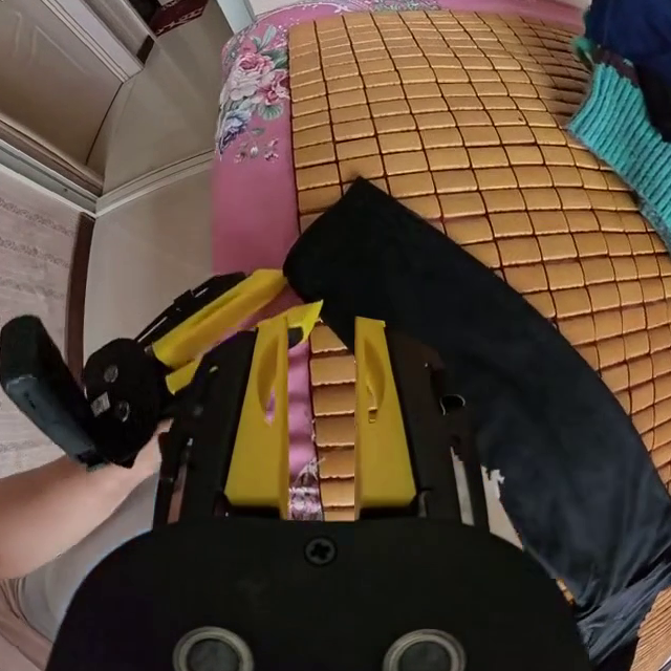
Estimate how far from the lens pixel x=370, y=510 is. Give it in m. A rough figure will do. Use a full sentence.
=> The distance between the camera and pixel x=370, y=510 comes out to 0.06 meters.
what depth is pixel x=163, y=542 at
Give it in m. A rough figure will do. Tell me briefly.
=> The camera sees pixel x=163, y=542 at a depth of 0.04 meters.
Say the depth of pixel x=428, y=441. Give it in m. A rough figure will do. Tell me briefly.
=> The range from the camera to pixel x=428, y=441 is 0.07 meters.
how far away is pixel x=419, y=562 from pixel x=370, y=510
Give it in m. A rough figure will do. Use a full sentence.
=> The actual distance between pixel x=370, y=510 and pixel x=419, y=562 is close to 0.02 meters.
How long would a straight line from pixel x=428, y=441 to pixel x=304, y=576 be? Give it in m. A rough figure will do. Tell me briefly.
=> The distance separating pixel x=428, y=441 and pixel x=304, y=576 is roughly 0.04 meters.
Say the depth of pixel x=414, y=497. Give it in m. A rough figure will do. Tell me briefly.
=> The camera depth at pixel x=414, y=497 is 0.06 meters.
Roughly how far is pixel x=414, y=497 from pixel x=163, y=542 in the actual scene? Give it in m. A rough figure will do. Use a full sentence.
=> A straight line from pixel x=414, y=497 to pixel x=163, y=542 would be 0.05 meters long.
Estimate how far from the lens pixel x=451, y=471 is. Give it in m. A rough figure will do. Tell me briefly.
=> Judging by eye, pixel x=451, y=471 is 0.07 meters from the camera.
